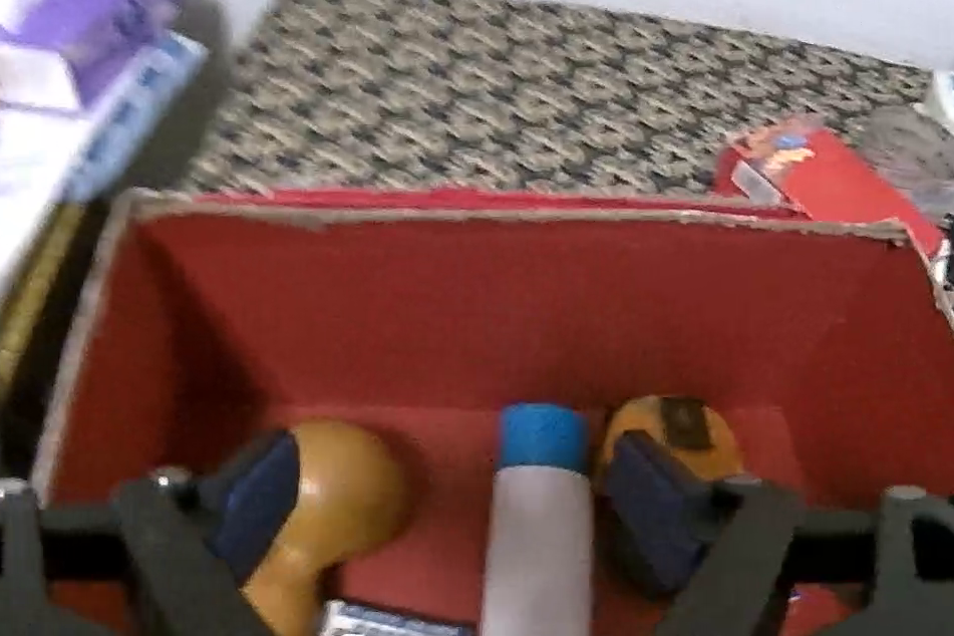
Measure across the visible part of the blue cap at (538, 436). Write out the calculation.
True size ≈ 3.7 cm
Edges: (499, 434), (585, 439)
Apparent size = √((585 − 499)² + (439 − 434)²) = 86 px
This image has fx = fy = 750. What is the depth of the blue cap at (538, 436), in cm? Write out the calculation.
Depth = focal length × true size ÷ apparent size = 750 × 3.7 ÷ 86 = 32.3 cm
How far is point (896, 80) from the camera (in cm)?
59.0
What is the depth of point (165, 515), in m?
0.088
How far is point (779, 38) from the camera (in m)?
0.608
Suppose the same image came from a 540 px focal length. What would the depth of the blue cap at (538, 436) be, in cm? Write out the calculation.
Depth = focal length × true size ÷ apparent size = 540 × 3.7 ÷ 86 = 23.2 cm
